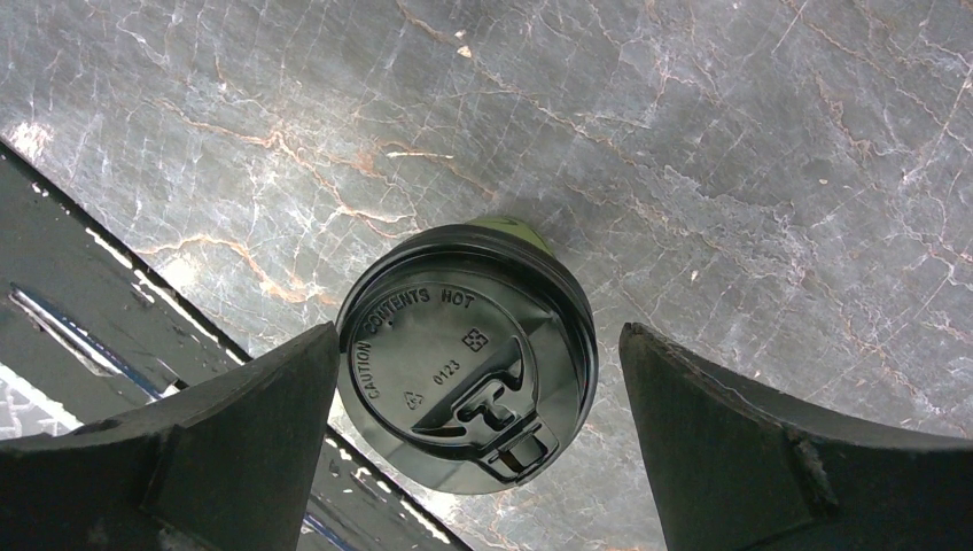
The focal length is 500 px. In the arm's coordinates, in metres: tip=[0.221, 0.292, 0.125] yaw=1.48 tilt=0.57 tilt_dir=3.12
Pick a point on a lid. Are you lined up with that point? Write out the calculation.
Lid: at (471, 364)
Spot straight below the gripper: (478, 332)
Gap right in the image ≈ -0.001 m
Gap up in the image ≈ -0.008 m
Image right, in the arm's axes = (cos(yaw), sin(yaw)) = (cos(1.48), sin(1.48)) = (0.091, 0.996)
Image up, in the arm's axes = (-sin(yaw), cos(yaw)) = (-0.996, 0.091)
Move = gap right · image right + gap up · image up = -0.001 · (0.091, 0.996) + (-0.008) · (-0.996, 0.091) = (0.008, -0.002) m
New position = tip + move = (0.221, 0.292) + (0.008, -0.002) = (0.229, 0.290) m
Distance to move = √(0.008² + (-0.002)²) = 0.008 m
Lined up (within 0.02 m)? 0.008 < 0.02, so yes
